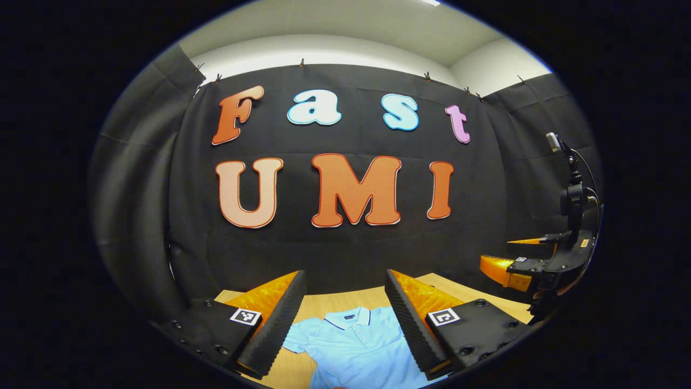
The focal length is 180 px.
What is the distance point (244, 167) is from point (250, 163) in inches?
1.22

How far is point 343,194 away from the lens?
26.53 inches

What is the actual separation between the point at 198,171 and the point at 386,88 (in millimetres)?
1045

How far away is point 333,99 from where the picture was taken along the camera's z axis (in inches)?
26.52

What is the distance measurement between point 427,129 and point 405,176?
31.8cm

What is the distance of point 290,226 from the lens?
65.1 cm

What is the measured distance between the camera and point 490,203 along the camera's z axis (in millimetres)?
798

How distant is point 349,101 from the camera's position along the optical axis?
0.681 m

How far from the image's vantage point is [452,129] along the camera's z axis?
0.752m

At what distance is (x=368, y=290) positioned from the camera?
2.369 ft

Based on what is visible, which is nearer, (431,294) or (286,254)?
(431,294)

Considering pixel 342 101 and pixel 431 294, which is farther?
pixel 342 101

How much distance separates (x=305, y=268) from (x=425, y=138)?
2.866 ft

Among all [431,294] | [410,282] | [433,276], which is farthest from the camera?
[433,276]

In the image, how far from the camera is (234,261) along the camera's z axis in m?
0.617

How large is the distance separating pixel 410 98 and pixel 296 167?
70.6 cm

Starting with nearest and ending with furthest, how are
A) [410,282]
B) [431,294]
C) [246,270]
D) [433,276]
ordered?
[431,294] < [410,282] < [246,270] < [433,276]

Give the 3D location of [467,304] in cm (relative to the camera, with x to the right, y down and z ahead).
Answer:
(6.9, 6.9, 6.0)

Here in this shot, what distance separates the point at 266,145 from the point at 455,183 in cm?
91.6

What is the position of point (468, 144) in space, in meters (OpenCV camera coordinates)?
(0.714, -0.349, 0.770)

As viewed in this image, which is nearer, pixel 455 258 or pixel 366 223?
pixel 366 223

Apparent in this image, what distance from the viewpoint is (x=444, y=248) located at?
762 millimetres

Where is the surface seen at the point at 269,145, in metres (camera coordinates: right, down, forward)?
(-0.316, -0.248, 0.640)
